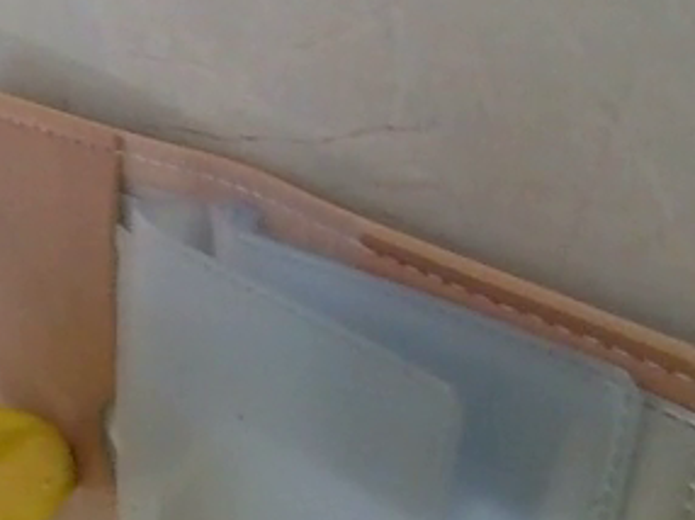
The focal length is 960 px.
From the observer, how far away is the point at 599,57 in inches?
3.64

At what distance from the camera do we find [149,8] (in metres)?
0.131

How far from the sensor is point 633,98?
0.091 m

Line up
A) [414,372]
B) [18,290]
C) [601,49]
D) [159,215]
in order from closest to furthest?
[601,49]
[414,372]
[159,215]
[18,290]

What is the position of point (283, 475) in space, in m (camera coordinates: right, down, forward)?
(-0.009, 0.030, 0.131)

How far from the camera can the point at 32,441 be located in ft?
0.500

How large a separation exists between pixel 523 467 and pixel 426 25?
0.049 metres

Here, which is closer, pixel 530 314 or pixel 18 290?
pixel 530 314

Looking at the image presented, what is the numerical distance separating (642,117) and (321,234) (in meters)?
0.042

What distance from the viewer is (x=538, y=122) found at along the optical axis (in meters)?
0.098

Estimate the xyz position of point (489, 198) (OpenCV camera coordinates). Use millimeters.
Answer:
(15, -7, 103)

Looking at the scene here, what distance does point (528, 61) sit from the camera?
9.7 cm

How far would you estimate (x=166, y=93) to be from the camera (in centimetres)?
13.2

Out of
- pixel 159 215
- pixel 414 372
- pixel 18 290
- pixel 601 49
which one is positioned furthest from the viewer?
pixel 18 290

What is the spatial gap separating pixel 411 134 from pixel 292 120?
1.8 centimetres

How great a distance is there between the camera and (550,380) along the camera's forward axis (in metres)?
0.101

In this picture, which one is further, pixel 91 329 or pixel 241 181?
pixel 91 329

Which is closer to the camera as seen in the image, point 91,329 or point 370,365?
point 370,365

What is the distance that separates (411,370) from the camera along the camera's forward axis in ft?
0.370

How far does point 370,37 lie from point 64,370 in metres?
0.084

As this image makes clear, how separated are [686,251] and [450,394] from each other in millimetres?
32

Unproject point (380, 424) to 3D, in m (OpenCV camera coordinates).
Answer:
(0.004, 0.020, 0.117)
